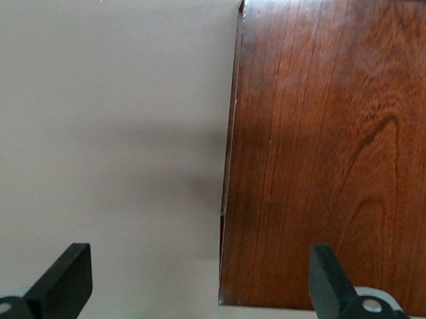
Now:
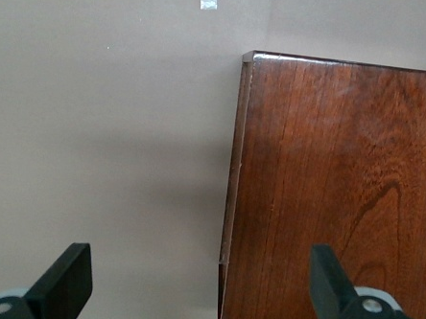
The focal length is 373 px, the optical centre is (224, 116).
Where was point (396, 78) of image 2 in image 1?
[393, 7]
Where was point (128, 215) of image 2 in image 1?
[129, 169]
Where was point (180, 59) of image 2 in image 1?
[175, 10]
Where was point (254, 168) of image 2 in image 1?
[250, 104]
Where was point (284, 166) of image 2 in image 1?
[280, 101]
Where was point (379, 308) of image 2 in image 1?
on the gripper
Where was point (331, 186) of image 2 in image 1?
[328, 121]
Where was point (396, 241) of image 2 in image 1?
[395, 176]
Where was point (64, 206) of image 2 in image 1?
[66, 162]
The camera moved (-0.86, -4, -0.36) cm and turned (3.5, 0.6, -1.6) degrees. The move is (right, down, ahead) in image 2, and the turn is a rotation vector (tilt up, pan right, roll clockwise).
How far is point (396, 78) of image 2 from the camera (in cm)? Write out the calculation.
In image 1: (393, 7)
Lens distortion: small
Corrected for the turn = (393, 7) rotated by (-3.5, -0.6, 1.6) degrees = (388, 36)
Parallax in y = 36 − 78 = -42 px
Pixels from centre = 36 − 116 = -80 px
Depth = (focal length × move down − pixels from centre × move ahead) ÷ parallax = (373 × (-4) − (-80) × (-0.36)) ÷ (-42) = (-1492 − 28.8) ÷ (-42) = -1520.8 ÷ (-42) = 36.2 cm
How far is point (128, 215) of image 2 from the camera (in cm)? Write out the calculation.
In image 1: (129, 169)
Lens distortion: small
Corrected for the turn = (129, 169) rotated by (-3.5, -0.6, 1.6) degrees = (122, 190)
Parallax in y = 190 − 215 = -25 px
Pixels from centre = 190 − 116 = 74 px
Depth = (focal length × move down − pixels from centre × move ahead) ÷ parallax = (373 × (-4) − 74 × (-0.36)) ÷ (-25) = (-1492 − (-26.64)) ÷ (-25) = -1465.36 ÷ (-25) = 58.6 cm
